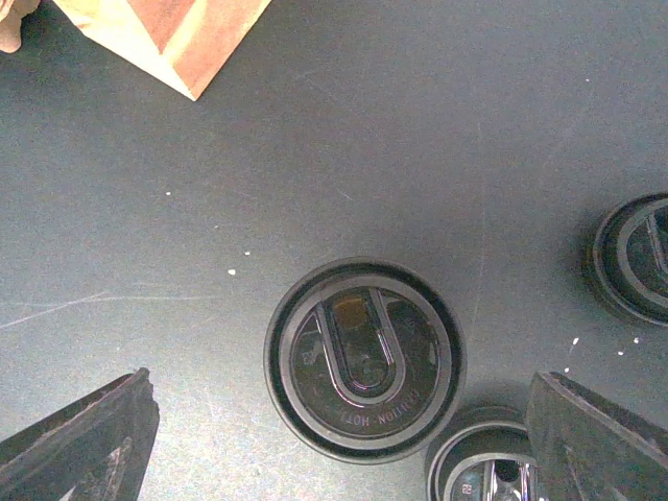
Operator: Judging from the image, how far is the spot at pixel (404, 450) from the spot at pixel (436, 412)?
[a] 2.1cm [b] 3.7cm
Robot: [a] 2.1cm
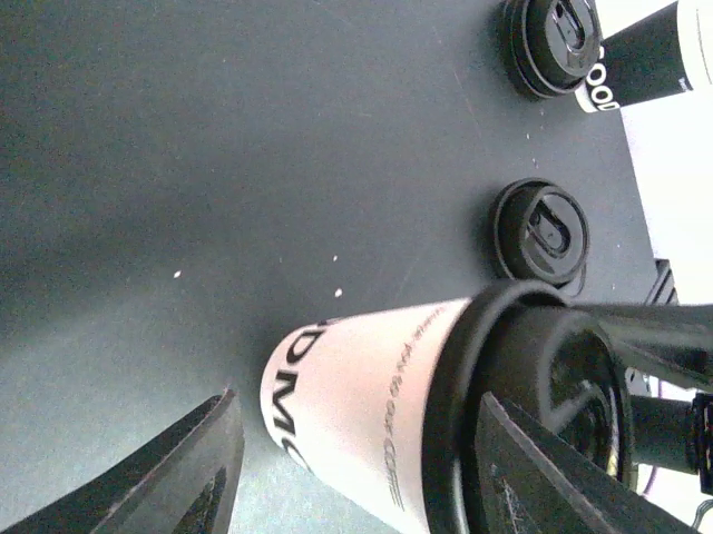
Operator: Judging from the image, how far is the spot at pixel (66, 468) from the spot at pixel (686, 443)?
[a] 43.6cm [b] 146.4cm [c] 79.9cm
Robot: [a] 43.6cm
